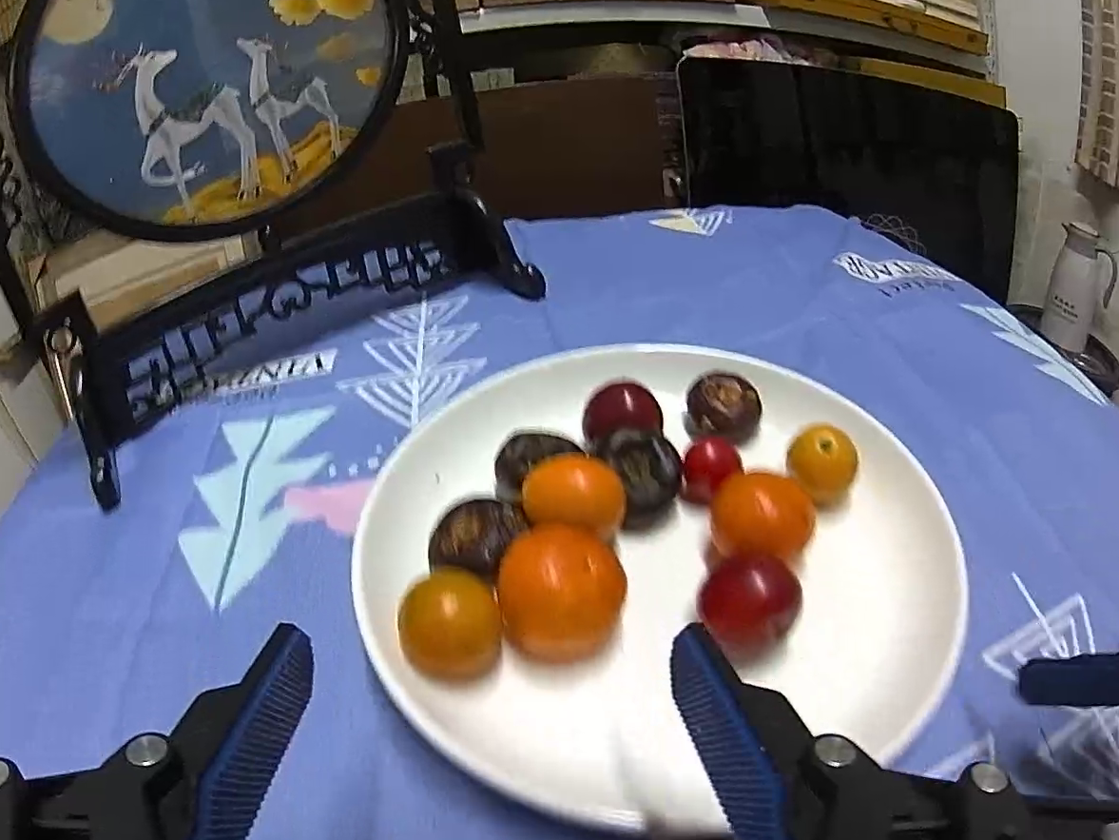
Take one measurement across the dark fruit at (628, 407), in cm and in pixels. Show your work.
True size: about 3.7 cm
Endpoints: (584, 416), (658, 402)
Size in pixels = sqrt((658 - 584)^2 + (416 - 402)^2) = 75 px
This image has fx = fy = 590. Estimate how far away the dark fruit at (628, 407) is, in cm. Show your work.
Depth = focal length * true size / size in pixels = 590 * 3.7 / 75 = 29.1 cm
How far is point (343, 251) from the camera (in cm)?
44.1
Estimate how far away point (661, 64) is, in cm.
97.5
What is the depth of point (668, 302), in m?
0.437
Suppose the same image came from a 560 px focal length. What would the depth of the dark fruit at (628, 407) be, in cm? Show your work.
Depth = focal length * true size / size in pixels = 560 * 3.7 / 75 = 27.6 cm
